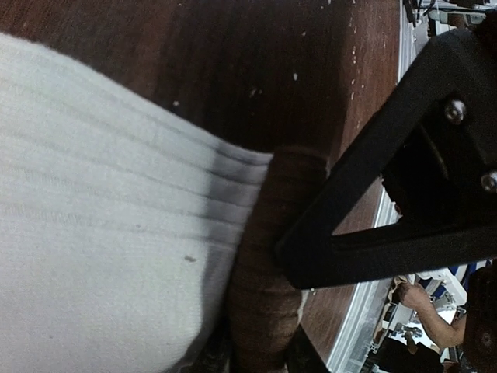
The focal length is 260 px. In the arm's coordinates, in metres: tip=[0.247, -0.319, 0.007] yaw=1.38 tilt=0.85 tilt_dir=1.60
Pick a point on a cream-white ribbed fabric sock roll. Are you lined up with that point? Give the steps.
Cream-white ribbed fabric sock roll: pixel (126, 202)
Spot straight below the gripper: (241, 319)
Offset right in the image ≈ -0.038 m
Offset up in the image ≈ 0.059 m
Image right, in the arm's axes = (cos(yaw), sin(yaw)) = (cos(1.38), sin(1.38)) = (0.190, 0.982)
Image up, in the arm's axes = (-sin(yaw), cos(yaw)) = (-0.982, 0.190)
Move = offset right * image right + offset up * image up = -0.038 * (0.190, 0.982) + 0.059 * (-0.982, 0.190) = (-0.065, -0.026) m
Target = tip + move = (0.247, -0.319) + (-0.065, -0.026) = (0.182, -0.345) m
Distance to move = sqrt((-0.065)^2 + (-0.026)^2) = 0.070 m
Lined up (within 0.02 m)? 0.070 >= 0.02, so no
